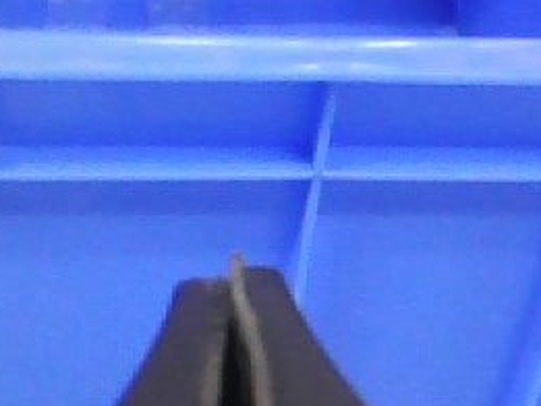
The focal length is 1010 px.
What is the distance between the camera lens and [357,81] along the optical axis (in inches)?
7.57

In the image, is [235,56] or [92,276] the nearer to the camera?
[235,56]

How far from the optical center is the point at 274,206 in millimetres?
217

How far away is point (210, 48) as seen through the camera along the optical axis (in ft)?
0.618

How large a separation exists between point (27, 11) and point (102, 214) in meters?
0.278

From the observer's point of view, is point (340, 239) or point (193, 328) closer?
point (193, 328)

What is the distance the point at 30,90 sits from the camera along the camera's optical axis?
0.188m

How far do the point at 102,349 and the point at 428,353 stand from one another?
0.261 ft

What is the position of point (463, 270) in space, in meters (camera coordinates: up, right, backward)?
(-0.015, 0.044, -0.238)

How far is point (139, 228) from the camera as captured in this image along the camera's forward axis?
21.9 centimetres

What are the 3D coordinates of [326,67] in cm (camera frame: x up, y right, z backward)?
(2.5, 1.0, -18.6)

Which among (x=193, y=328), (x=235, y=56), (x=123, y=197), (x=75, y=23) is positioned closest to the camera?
(x=193, y=328)

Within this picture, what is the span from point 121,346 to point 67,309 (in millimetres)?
18

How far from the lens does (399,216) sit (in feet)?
0.730

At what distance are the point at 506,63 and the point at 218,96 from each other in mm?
55

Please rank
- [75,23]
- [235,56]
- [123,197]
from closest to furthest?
[235,56], [123,197], [75,23]

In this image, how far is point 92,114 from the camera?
7.65 inches

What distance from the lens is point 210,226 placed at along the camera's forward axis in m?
0.220

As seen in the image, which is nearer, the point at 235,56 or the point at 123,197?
the point at 235,56

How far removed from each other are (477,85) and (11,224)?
3.92 inches

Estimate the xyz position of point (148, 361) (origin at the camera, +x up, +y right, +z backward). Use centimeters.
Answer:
(-1.4, -1.1, -9.5)

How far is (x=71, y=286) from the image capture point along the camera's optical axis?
0.229 meters

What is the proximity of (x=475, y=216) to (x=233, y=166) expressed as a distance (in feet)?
0.188
